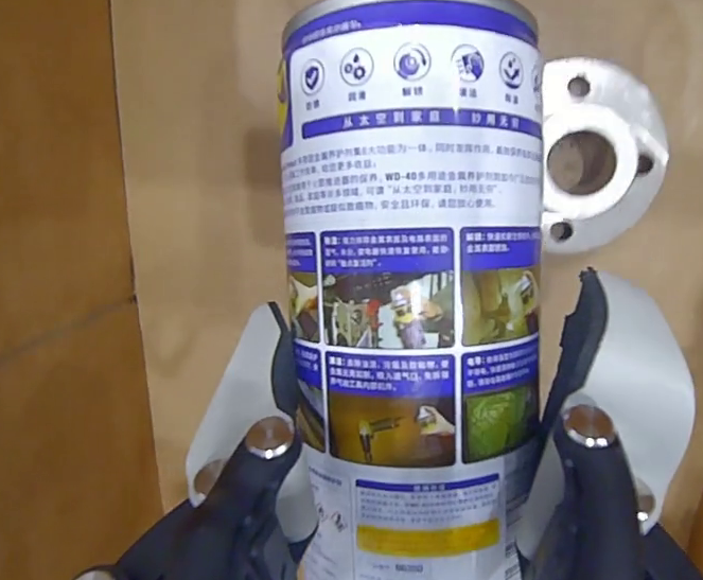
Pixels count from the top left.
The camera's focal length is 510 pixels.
Camera distance of pixel (624, 35)?
=> Roughly 5.4 inches.
Camera distance of the spray can near (412, 214)?
=> Roughly 3.5 inches.
Camera distance of the round metal flange near (603, 158)?
=> Roughly 5.4 inches.
Camera distance of pixel (205, 394)?
=> Roughly 8.0 inches.
Camera distance of pixel (507, 55)?
=> Roughly 3.6 inches.
Camera distance of pixel (508, 445)?
=> Roughly 3.8 inches.
